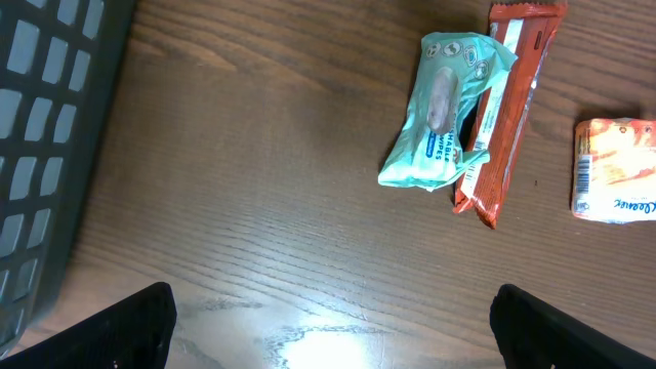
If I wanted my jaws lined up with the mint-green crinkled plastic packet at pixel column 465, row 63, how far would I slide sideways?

Right: 9.0cm

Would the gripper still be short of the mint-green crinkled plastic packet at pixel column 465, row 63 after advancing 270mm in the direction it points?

Nope

